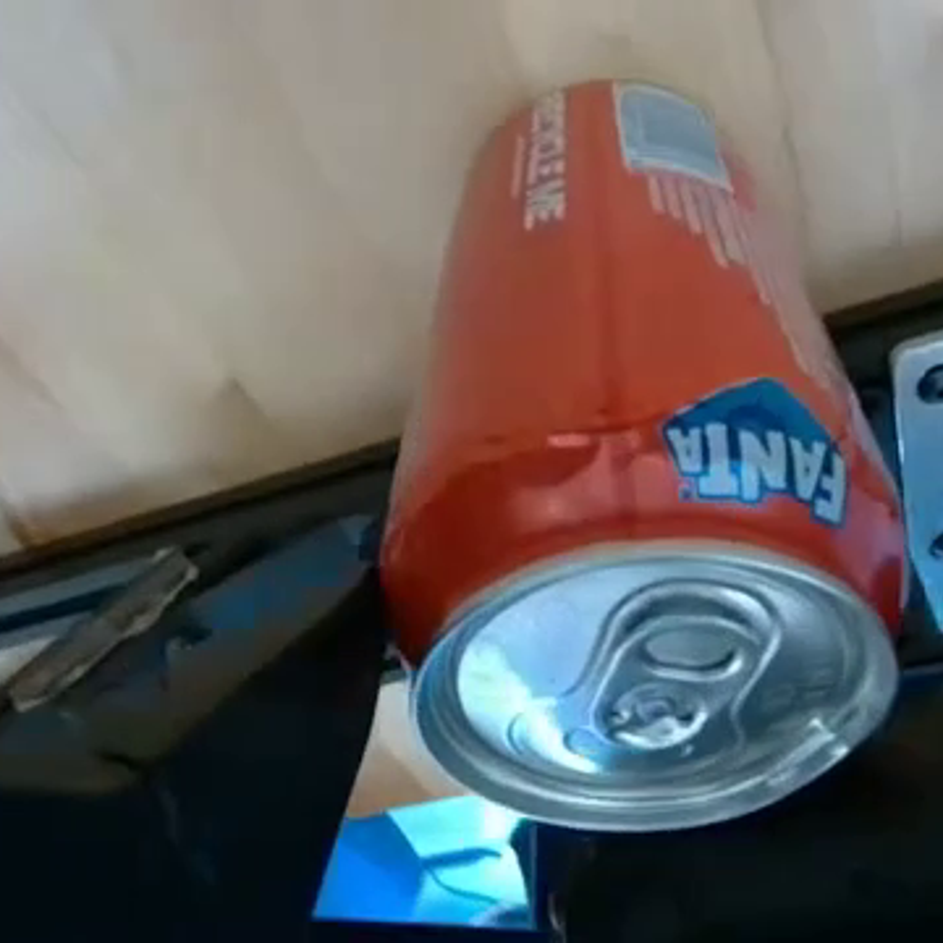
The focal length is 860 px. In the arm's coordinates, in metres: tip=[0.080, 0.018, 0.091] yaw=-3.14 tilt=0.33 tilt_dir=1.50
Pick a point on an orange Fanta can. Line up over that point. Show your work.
Orange Fanta can: at (643, 499)
Where the gripper would land: (646, 248)
Offset right in the picture ≈ -0.005 m
Offset up in the picture ≈ 0.028 m, after correcting for the viewing angle (in raw pixels, the point is below the landing spot)
Picture right, in the arm's axes = (cos(yaw), sin(yaw)) = (cos(-3.14), sin(-3.14)) = (-1.000, -0.002)
Picture up, in the arm's axes = (-sin(yaw), cos(yaw)) = (0.002, -1.000)
Move = offset right × picture right + offset up × picture up = -0.005 × (-1.000, -0.002) + 0.028 × (0.002, -1.000) = (0.005, -0.028) m
New position = tip + move = (0.080, 0.018) + (0.005, -0.028) = (0.085, -0.010) m
Length of the move = √(0.005² + (-0.028)²) = 0.028 m
Lined up before the move (within 0.02 m)? 0.028 ≥ 0.02, so no
